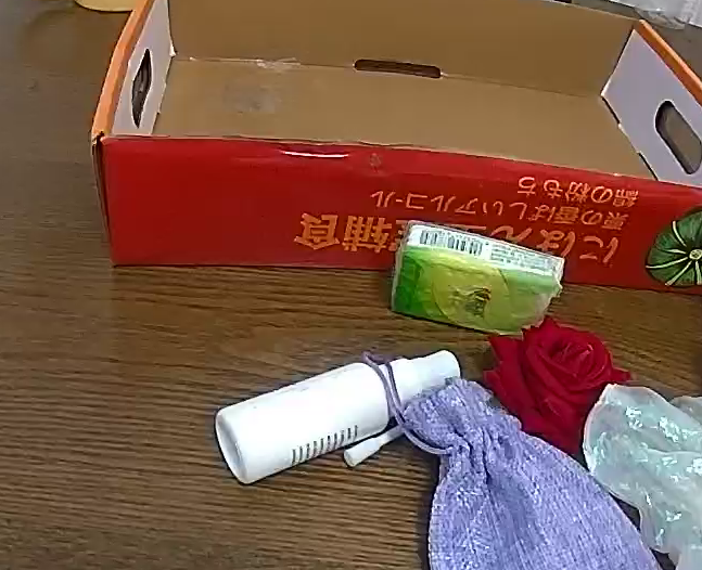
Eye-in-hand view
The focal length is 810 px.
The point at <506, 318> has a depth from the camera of 351 mm.
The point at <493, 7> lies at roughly 532 mm from the camera.
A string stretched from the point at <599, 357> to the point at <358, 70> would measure 311 mm.
